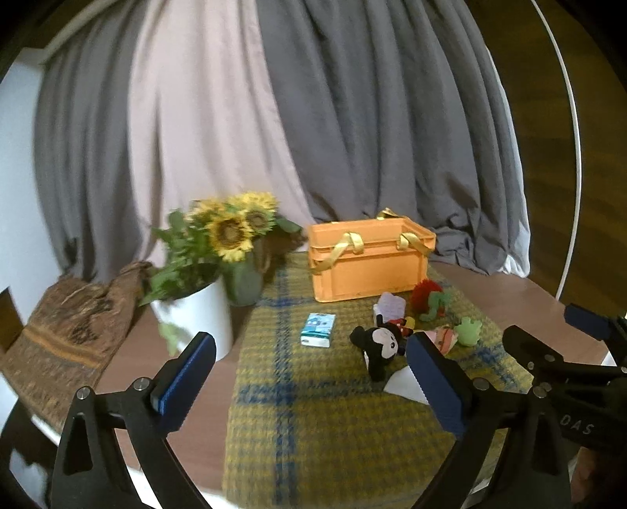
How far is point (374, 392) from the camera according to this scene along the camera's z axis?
0.311 metres

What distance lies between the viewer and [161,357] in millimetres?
410

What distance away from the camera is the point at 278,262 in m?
0.715

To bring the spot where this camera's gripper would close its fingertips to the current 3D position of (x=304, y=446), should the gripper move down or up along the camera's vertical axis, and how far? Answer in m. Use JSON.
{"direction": "down", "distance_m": 0.192}

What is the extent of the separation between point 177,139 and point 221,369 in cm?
57.3

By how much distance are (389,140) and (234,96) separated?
434 millimetres

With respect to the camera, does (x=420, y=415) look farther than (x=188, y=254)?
No

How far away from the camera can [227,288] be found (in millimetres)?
462

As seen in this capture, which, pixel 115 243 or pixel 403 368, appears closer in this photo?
pixel 403 368

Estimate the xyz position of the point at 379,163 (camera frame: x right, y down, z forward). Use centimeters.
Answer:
(19.3, -28.9, 61.2)

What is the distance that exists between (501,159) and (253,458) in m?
0.838

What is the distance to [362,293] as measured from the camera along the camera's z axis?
552 mm

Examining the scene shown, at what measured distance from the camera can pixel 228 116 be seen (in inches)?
20.94

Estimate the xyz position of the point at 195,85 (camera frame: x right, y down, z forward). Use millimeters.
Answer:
(-312, -489, 459)

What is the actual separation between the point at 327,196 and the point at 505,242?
21.54 inches

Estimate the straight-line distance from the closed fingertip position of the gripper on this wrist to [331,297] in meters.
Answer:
0.418

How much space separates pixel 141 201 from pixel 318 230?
545 millimetres

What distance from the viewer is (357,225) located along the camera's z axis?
25.78 inches

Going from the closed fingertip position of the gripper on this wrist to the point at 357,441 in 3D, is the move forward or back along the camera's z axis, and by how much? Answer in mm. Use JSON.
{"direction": "forward", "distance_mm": 110}

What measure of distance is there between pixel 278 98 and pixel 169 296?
0.579 meters

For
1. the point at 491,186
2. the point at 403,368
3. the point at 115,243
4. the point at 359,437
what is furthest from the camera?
the point at 115,243

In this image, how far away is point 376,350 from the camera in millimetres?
334

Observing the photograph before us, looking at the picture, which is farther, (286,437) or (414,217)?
(414,217)

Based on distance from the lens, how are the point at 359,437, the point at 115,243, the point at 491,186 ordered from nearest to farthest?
the point at 359,437 → the point at 491,186 → the point at 115,243

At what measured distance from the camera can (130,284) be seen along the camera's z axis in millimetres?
553

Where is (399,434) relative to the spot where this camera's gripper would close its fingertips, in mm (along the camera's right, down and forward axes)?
(114, 181, 108)

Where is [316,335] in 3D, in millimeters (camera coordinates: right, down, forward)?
(9, 122, 413)
